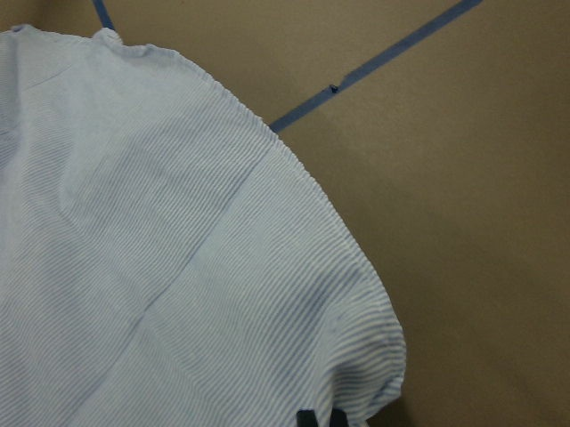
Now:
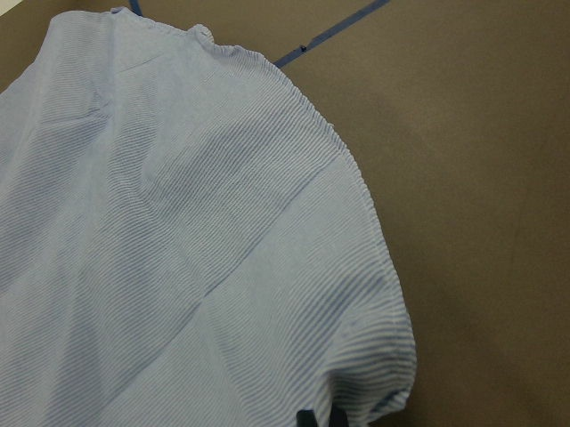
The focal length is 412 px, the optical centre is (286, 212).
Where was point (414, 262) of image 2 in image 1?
[540, 399]
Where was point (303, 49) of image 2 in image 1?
[334, 89]
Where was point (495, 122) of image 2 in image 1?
out of view
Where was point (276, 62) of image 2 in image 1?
[302, 107]
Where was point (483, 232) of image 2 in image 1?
out of view
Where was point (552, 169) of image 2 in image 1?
out of view
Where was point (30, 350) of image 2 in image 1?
out of view
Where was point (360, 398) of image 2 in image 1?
moved
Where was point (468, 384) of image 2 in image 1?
out of view
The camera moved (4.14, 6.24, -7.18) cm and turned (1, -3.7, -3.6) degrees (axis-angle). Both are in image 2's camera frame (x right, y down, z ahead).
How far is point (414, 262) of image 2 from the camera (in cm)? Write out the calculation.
Same point in image 1: (540, 399)
Lens distortion: small
Corrected for the turn = (540, 399) rotated by (-1, 3.7, 3.6) degrees = (567, 433)
Shift in y = 433 − 262 = 171 px
Pixels from centre = 433 − 212 = 221 px
Depth = (focal length × move down − pixels from centre × move ahead) ÷ shift = (412 × 6.24 − 221 × (-7.18)) ÷ 171 = (2570.88 − (-1586.78)) ÷ 171 = 4157.66 ÷ 171 = 24.3 cm
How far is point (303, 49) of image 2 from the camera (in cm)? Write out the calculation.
Same point in image 1: (334, 89)
Lens distortion: small
Corrected for the turn = (334, 89) rotated by (-1, 3.7, 3.6) degrees = (368, 100)
Shift in x = 368 − 303 = 65 px
Pixels from centre = 368 − 286 = 82 px
Depth = (focal length × move right − pixels from centre × move ahead) ÷ shift = (412 × 4.14 − 82 × (-7.18)) ÷ 65 = (1705.68 − (-588.76)) ÷ 65 = 2294.44 ÷ 65 = 35.3 cm
